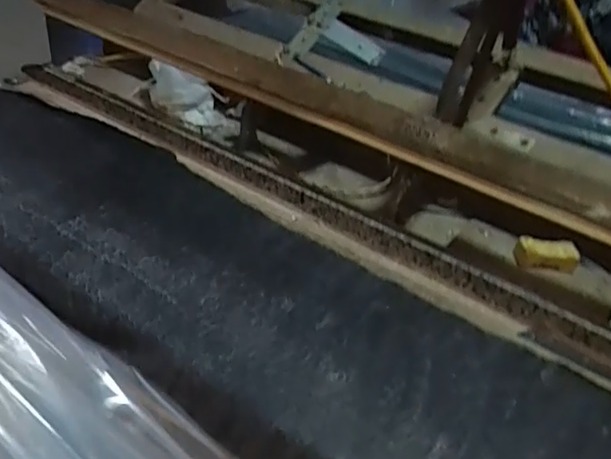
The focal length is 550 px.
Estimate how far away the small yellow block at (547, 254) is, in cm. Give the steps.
Edge pixels: (513, 250), (580, 258)
Physical size ≈ 6.2 cm
Apparent size = √((580 − 513)² + (258 − 250)²) = 67 px
Depth = focal length × physical size ÷ apparent size = 550 × 6.2 ÷ 67 = 50.9 cm
